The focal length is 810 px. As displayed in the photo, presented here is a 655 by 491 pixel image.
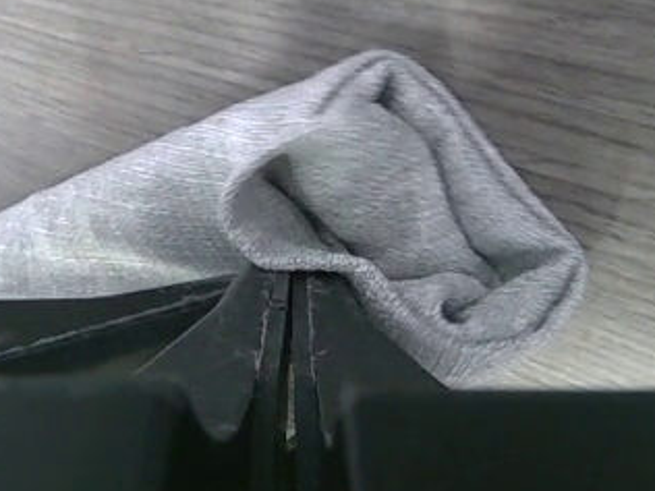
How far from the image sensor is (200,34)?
0.161 m

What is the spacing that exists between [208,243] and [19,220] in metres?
0.064

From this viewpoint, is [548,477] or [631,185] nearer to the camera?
[548,477]

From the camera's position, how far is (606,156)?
12.5 cm

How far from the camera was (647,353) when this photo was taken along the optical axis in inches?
5.47

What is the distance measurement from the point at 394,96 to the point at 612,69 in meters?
0.036

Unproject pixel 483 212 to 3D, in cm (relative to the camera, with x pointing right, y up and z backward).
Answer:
(2.6, 0.6, -13.7)

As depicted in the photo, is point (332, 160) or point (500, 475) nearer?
point (500, 475)

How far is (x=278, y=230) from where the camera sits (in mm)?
142

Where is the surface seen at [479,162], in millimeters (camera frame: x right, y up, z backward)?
(25, 14, -134)

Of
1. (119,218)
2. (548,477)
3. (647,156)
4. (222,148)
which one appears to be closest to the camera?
(548,477)

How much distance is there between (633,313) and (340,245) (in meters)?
0.050

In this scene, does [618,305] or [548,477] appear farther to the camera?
[618,305]

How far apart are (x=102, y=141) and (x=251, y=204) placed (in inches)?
2.95

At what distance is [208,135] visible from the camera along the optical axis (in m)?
0.159

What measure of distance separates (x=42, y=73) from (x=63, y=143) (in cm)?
2.0

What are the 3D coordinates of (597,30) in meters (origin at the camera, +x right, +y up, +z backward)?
(0.039, 0.031, -0.115)

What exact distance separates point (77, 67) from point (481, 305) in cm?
11.2

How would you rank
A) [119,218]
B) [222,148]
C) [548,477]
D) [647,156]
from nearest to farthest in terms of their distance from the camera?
1. [548,477]
2. [647,156]
3. [222,148]
4. [119,218]

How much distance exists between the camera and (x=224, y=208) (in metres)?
0.139

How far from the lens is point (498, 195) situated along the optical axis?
0.441 feet

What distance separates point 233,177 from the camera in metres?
0.140

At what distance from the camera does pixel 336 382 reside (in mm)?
85
